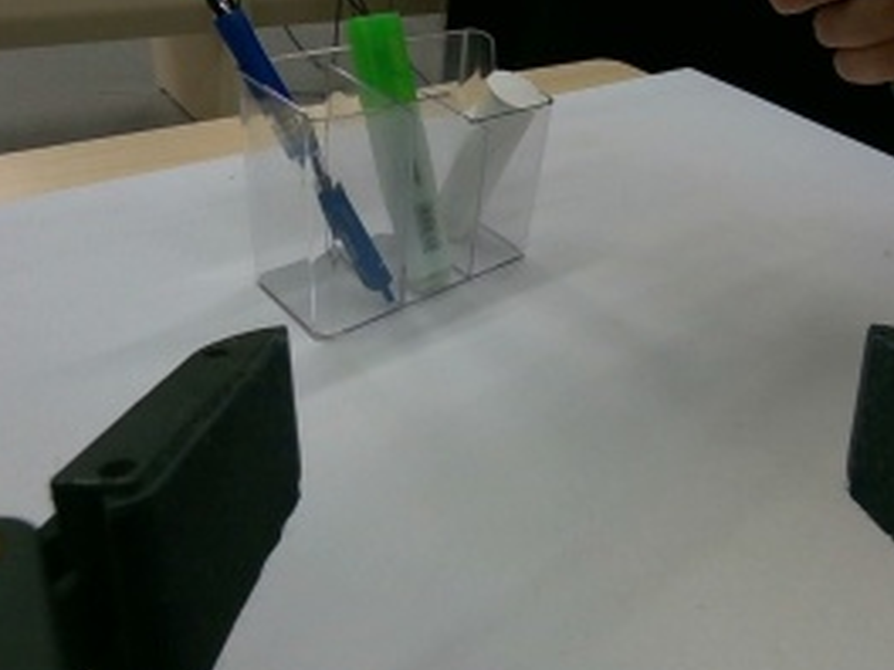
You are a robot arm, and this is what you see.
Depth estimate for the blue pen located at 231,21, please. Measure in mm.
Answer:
About 269 millimetres.
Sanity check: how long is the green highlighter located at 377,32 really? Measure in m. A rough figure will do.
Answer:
I'd say 0.12 metres.
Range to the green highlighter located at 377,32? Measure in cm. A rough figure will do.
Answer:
Depth: 31 centimetres.
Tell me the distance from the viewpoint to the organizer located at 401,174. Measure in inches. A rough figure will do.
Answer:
It's roughly 11 inches from the lens.
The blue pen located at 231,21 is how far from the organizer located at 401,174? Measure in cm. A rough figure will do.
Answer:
Around 8 centimetres.
